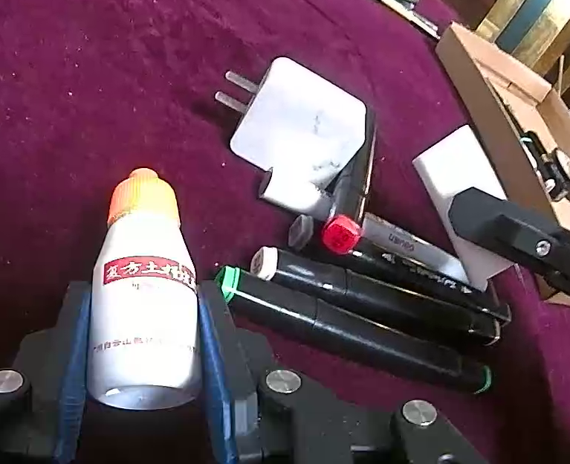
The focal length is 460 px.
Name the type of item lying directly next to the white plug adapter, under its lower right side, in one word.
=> Marker
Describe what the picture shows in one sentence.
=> A gripper reaches over a purple cloth around a small white bottle with an orange cap, near several dark pens, a white plug adapter and an open box.
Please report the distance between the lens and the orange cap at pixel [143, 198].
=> ~12.3 centimetres
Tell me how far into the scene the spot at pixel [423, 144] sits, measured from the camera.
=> ~31.4 centimetres
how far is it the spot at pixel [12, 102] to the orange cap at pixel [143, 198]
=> ~8.8 centimetres
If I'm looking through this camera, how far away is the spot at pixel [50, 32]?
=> ~18.9 centimetres
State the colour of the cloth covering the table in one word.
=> Purple
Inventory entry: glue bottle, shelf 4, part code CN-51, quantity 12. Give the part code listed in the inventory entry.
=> CN-51
